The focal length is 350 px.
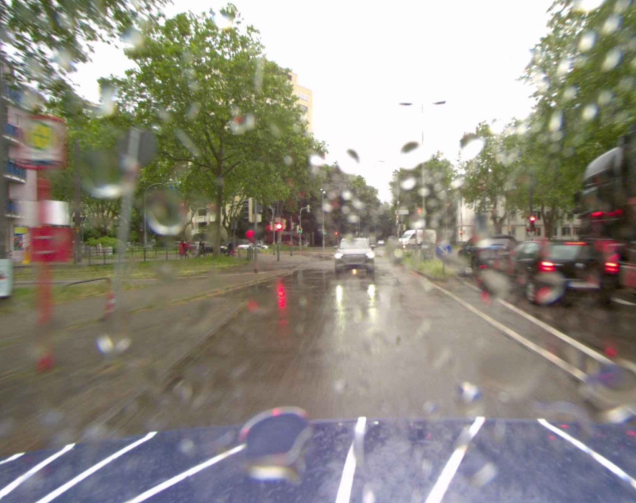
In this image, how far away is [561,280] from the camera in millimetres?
6381

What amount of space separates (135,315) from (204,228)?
6887 centimetres

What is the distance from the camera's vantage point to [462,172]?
161 ft

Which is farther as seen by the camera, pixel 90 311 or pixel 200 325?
pixel 90 311

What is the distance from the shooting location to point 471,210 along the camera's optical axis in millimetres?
62072

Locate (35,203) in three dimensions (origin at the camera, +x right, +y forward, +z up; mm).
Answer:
(-3235, 4564, 570)

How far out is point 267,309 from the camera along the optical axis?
883 centimetres

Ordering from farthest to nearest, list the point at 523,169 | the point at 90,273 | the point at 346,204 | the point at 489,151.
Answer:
the point at 346,204
the point at 489,151
the point at 523,169
the point at 90,273

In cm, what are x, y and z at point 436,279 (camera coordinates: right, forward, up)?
(421, 1182, -97)

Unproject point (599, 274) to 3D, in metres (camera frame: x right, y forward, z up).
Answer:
(5.53, 6.17, -0.45)

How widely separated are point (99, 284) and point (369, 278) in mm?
10329

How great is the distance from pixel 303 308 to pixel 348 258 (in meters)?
7.26

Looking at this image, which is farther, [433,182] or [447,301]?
[433,182]

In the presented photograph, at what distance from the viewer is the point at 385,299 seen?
9.14 meters

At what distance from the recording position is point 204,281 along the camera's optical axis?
584 inches

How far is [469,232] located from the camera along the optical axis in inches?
2455

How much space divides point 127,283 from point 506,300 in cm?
1369

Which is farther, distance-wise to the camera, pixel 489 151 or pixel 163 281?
pixel 489 151

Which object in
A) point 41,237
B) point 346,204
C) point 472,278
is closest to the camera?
point 41,237

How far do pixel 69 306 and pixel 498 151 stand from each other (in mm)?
51918

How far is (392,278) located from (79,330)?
963 cm

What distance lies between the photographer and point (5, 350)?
628 centimetres

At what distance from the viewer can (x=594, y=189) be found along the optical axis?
346 inches
